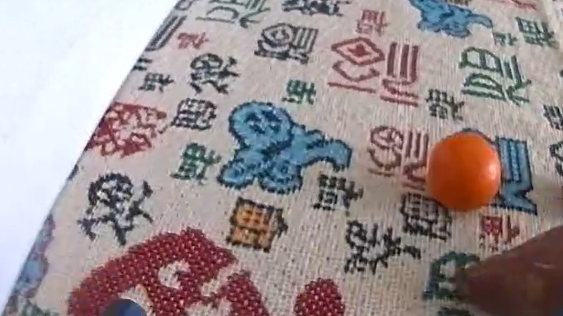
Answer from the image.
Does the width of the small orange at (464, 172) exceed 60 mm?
no
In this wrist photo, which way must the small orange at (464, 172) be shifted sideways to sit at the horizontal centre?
left
